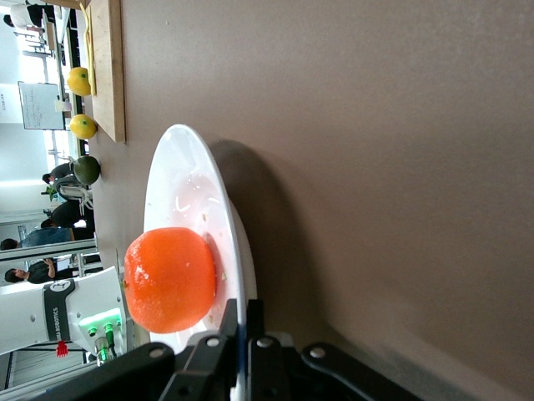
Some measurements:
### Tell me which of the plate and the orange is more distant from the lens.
The plate

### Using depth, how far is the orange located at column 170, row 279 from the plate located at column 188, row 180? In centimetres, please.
8.0 cm

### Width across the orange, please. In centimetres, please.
5.9 cm

